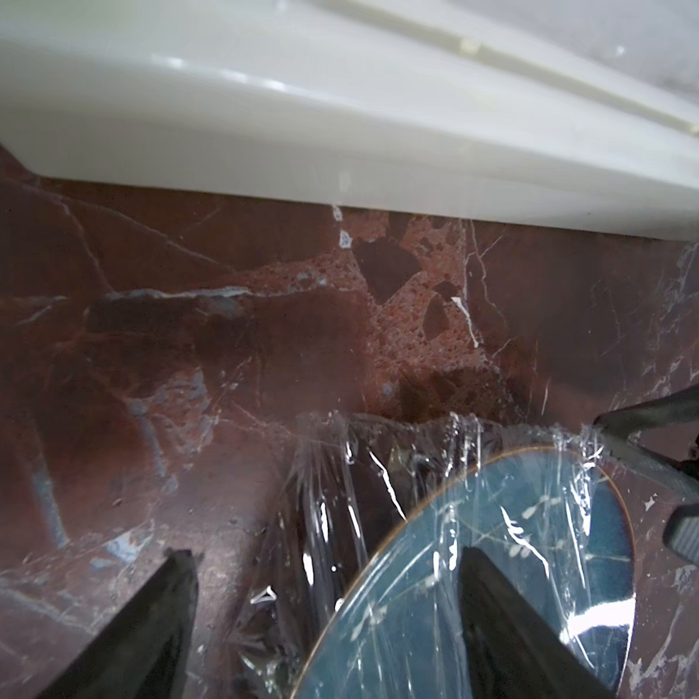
- What is the depth value of the plastic wrap located at (349, 617)? Use metres. Answer in JSON.
- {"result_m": 0.134}
- How far sideways must you move the gripper to be aligned with the plastic wrap located at (349, 617)? Use metres. Answer in JSON. Count right as positive.
- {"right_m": 0.008}
- In the gripper frame, where vertically is the plastic wrap located at (349, 617) compared with the gripper's line of pointing? Use metres. Answer in JSON. Use signs: + is up.
- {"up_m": -0.050}
